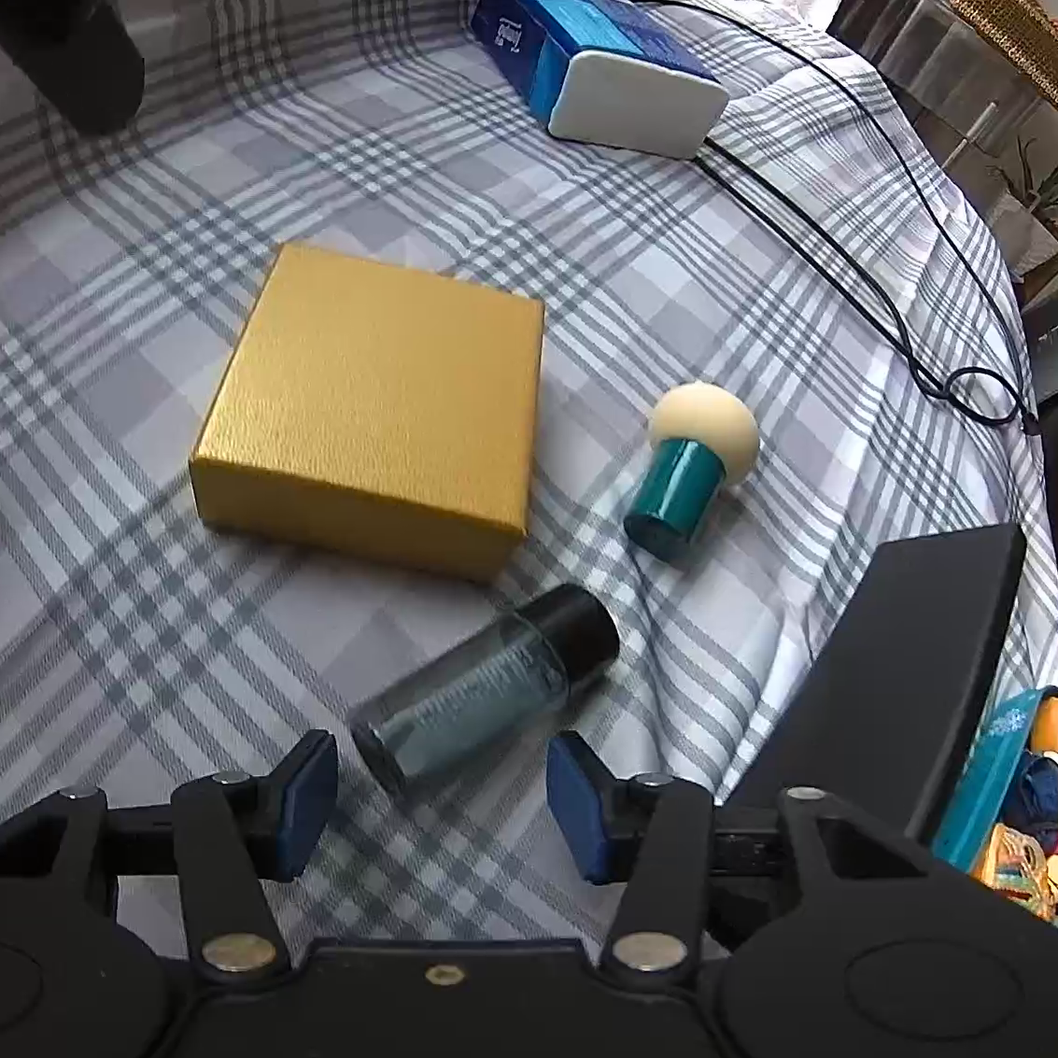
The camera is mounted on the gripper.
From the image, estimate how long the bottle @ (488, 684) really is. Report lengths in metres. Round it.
approx. 0.07 metres

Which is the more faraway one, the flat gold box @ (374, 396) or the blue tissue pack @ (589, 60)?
the blue tissue pack

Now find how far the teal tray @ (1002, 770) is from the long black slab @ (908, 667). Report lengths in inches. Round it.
approx. 4 inches

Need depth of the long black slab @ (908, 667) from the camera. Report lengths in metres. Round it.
approx. 0.18 metres

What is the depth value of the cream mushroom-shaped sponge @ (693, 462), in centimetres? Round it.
approx. 20 centimetres

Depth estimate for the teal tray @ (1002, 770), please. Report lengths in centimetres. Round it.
approx. 20 centimetres

